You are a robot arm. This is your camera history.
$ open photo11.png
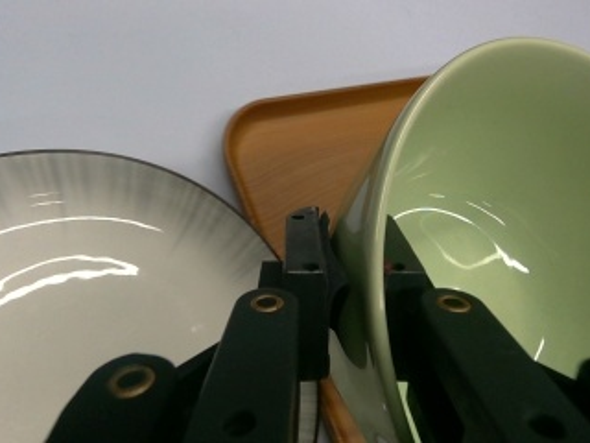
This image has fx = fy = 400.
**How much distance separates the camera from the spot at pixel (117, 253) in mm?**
172 mm

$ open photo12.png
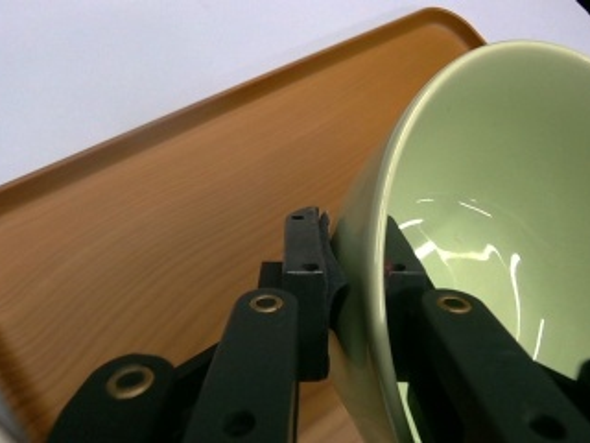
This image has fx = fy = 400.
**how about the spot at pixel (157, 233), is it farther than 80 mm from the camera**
yep

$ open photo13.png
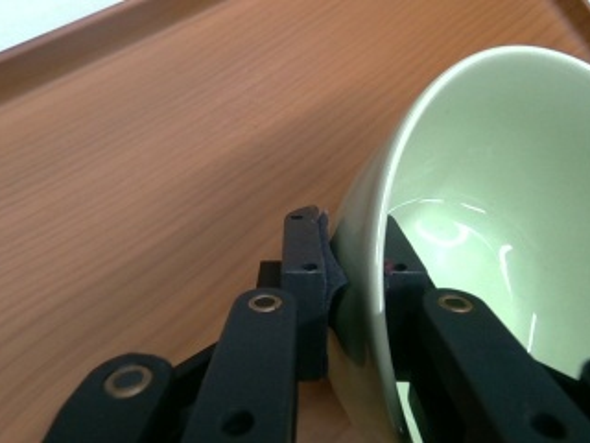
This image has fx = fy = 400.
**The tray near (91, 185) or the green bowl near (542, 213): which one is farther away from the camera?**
the green bowl

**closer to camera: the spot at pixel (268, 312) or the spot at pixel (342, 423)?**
the spot at pixel (268, 312)

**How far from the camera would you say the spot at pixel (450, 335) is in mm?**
63 mm

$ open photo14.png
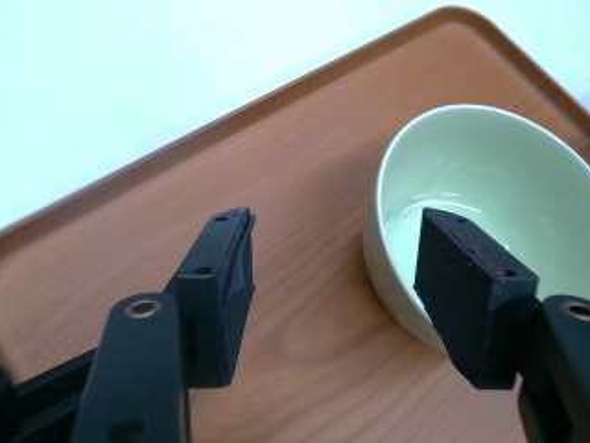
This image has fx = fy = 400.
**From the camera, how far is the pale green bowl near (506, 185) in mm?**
217 mm

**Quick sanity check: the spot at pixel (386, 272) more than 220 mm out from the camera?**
nope

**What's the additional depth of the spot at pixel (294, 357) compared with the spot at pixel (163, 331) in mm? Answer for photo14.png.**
129 mm

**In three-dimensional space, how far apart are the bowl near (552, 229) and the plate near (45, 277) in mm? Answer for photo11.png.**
214 mm

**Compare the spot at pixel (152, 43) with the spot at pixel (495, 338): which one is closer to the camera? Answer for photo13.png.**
the spot at pixel (495, 338)

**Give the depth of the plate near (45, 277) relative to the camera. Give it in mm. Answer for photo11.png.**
161 mm

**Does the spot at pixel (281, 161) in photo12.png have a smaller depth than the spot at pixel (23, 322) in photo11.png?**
nope

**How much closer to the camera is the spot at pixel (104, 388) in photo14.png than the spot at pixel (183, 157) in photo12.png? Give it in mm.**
165 mm

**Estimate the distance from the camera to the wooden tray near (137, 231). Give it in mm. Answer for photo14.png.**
202 mm

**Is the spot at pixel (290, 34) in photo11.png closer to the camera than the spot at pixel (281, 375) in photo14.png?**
nope

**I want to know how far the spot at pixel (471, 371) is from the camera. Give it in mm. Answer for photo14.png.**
81 mm

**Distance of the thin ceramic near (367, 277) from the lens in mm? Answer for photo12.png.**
78 mm

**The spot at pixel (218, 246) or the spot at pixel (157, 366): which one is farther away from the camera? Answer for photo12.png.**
the spot at pixel (218, 246)

